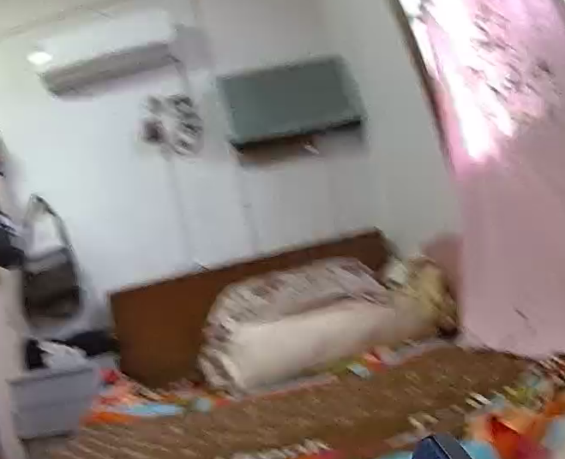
Query: How much distance separates the camera from point <8, 278> in feet? Round it. Tell me briefly.
Result: Depth: 8 feet.
Query: Find the distance between point <350, 265> and point <362, 7>. Report lengths in feet. Round it. Answer in a sentence.
Result: I'd say 4 feet.
Query: Measure how far point <402, 288> and point <8, 278> are from each other. Report lengths in feet. Round it. Answer in a sentence.
Result: That's roughly 6 feet.
Query: Compute the norm of the vector from point <234, 211> to point <458, 267>. Report lengths in feet. Round it. Answer in a sentence.
Result: My estimate is 4 feet.
Query: distance camera point <234, 211>
Report lengths in feet. Round it. Tell me briefly.
Result: About 9 feet from the camera.
Query: Hey, which is nearer the camera, point <466, 372> or point <402, 288>? Answer in a sentence.
Result: Point <466, 372> is closest.
Query: Say the depth of point <362, 7>. Report lengths in feet. Round it. Answer in a sentence.
Result: Point <362, 7> sits about 8 feet away.
Query: Distance of point <458, 267> from the lens in feet? Round it. Tell me briefly.
Result: 7 feet, roughly.
